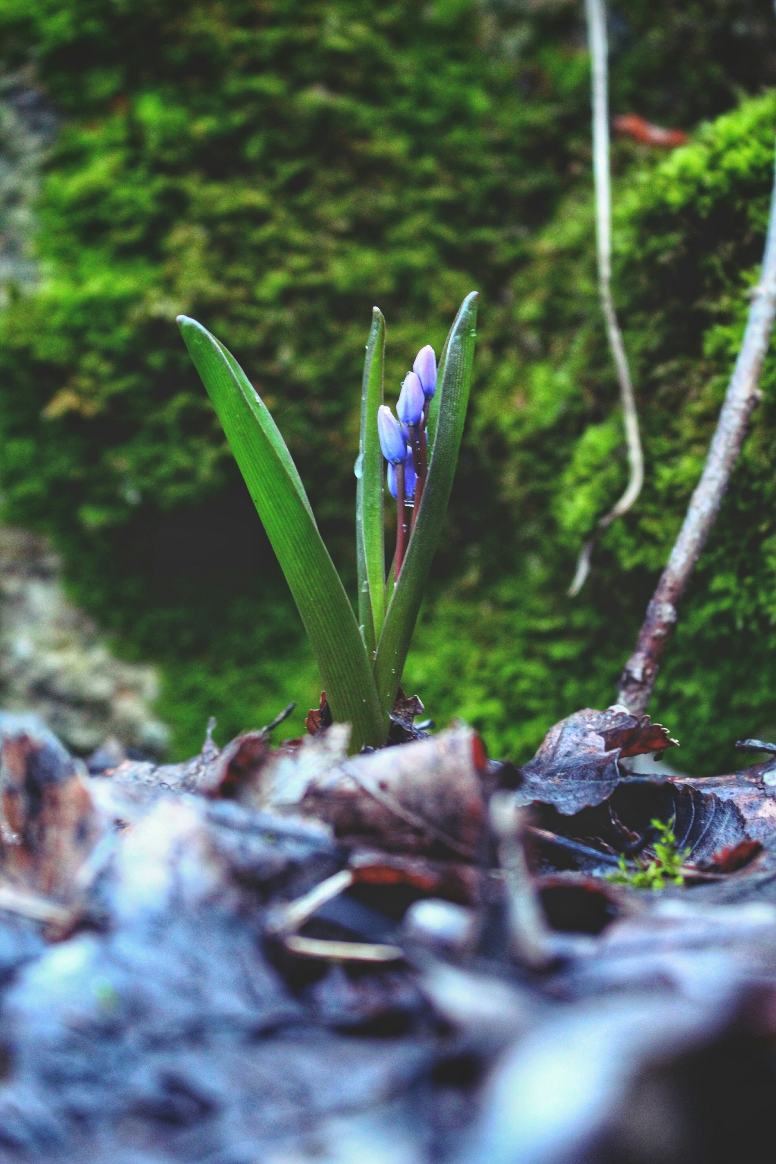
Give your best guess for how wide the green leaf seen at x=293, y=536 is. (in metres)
0.011 m.

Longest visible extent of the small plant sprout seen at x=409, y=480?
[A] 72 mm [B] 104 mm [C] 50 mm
B

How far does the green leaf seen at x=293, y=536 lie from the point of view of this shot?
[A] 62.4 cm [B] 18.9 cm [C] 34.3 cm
B

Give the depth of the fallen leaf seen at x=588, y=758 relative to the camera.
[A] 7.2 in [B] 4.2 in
A

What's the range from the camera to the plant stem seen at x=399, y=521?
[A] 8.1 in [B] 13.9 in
A

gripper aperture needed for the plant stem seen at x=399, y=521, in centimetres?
0.3 cm.

